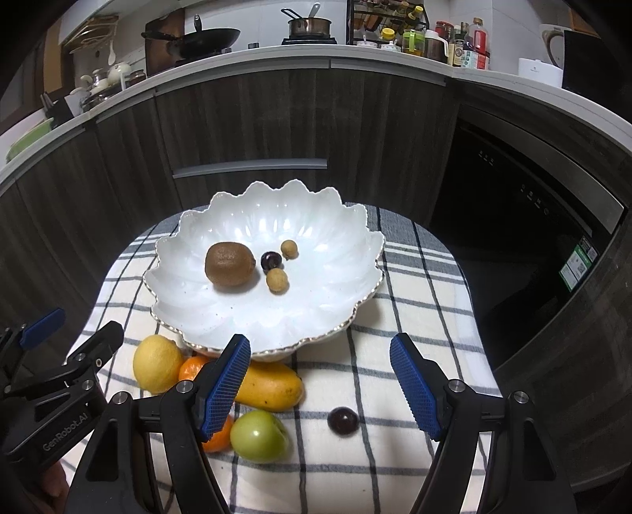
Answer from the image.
<question>The point at (513, 278) and the point at (260, 325): which of them is farther from the lens?</question>
<answer>point at (513, 278)</answer>
<question>The point at (370, 219) and the point at (240, 102): which of them is farther from the lens?</question>
<answer>point at (240, 102)</answer>
<question>The point at (358, 111) and the point at (367, 231): which of them is farther from the lens?</question>
<answer>point at (358, 111)</answer>
<question>From where this photo was taken, how far away is the point at (272, 218) in cm? Roughly is fine. Leave out the unit.</question>
<answer>37</answer>
<question>What's the straight distance from the point at (367, 231) over to the point at (240, 102) in cm? Roughly is fine. Leave out the unit.</question>
<answer>64</answer>
